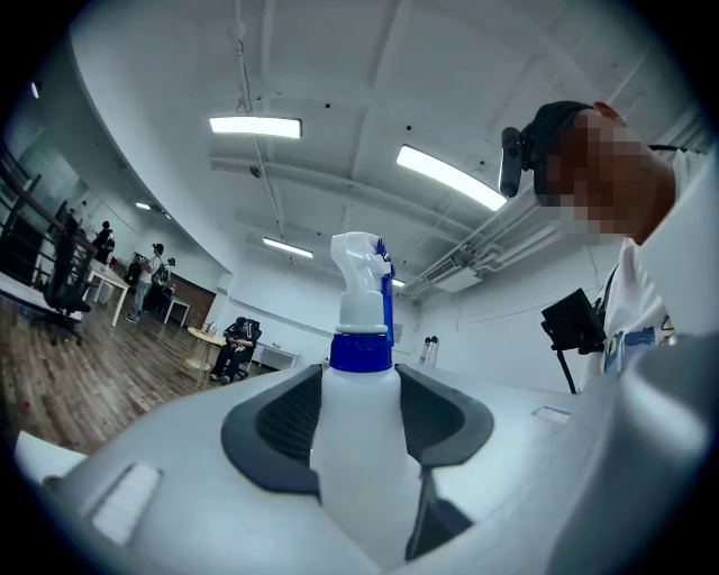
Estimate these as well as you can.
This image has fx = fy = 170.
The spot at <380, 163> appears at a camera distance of 209cm.
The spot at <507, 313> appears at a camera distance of 215cm.
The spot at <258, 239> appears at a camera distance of 440cm.
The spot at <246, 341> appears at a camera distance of 258cm.
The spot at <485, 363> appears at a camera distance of 222cm.
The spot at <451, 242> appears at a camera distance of 293cm.
